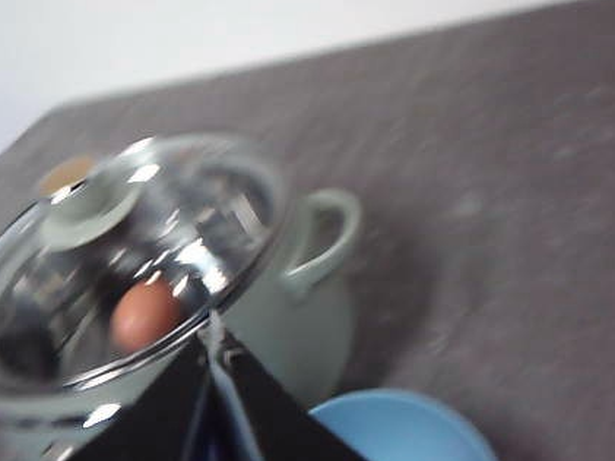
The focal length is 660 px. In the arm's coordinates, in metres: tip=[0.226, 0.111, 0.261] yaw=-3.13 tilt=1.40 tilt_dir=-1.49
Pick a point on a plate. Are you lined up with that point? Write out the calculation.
Plate: pixel (405, 433)
Going straight down, the gripper lands: below the image
Gap right in the image ~ 0.029 m
Gap up in the image ~ 0.134 m
Image right, in the arm's axes = (cos(yaw), sin(yaw)) = (cos(-3.13), sin(-3.13)) = (-1.000, -0.012)
Image up, in the arm's axes = (-sin(yaw), cos(yaw)) = (0.012, -1.000)
Move = gap right * image right + gap up * image up = 0.029 * (-1.000, -0.012) + 0.134 * (0.012, -1.000) = (-0.027, -0.134) m
Target = tip + move = (0.226, 0.111) + (-0.027, -0.134) = (0.199, -0.023) m
Distance to move = sqrt((-0.027)**2 + (-0.134)**2) = 0.137 m
Lined up (within 0.02 m)? 0.137 >= 0.02, so no
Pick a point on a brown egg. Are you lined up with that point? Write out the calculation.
Brown egg: pixel (146, 316)
Going straight down, the gripper lands: below the image
Gap right in the image ~ -0.110 m
Gap up in the image ~ 0.240 m
Image right, in the arm's axes = (cos(yaw), sin(yaw)) = (cos(-3.13), sin(-3.13)) = (-1.000, -0.012)
Image up, in the arm's axes = (-sin(yaw), cos(yaw)) = (0.012, -1.000)
Move = gap right * image right + gap up * image up = -0.110 * (-1.000, -0.012) + 0.240 * (0.012, -1.000) = (0.113, -0.239) m
Target = tip + move = (0.226, 0.111) + (0.113, -0.239) = (0.339, -0.128) m
Distance to move = sqrt(0.113**2 + (-0.239)**2) = 0.264 m
Lined up (within 0.02 m)? 0.264 >= 0.02, so no
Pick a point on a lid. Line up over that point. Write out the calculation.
Lid: pixel (117, 258)
Going straight down, the gripper lands: below the image
Gap right in the image ~ -0.142 m
Gap up in the image ~ 0.321 m
Image right, in the arm's axes = (cos(yaw), sin(yaw)) = (cos(-3.13), sin(-3.13)) = (-1.000, -0.012)
Image up, in the arm's axes = (-sin(yaw), cos(yaw)) = (0.012, -1.000)
Move = gap right * image right + gap up * image up = -0.142 * (-1.000, -0.012) + 0.321 * (0.012, -1.000) = (0.146, -0.319) m
Target = tip + move = (0.226, 0.111) + (0.146, -0.319) = (0.372, -0.208) m
Distance to move = sqrt(0.146**2 + (-0.319)**2) = 0.351 m
Lined up before the move (within 0.02 m)? 0.351 >= 0.02, so no
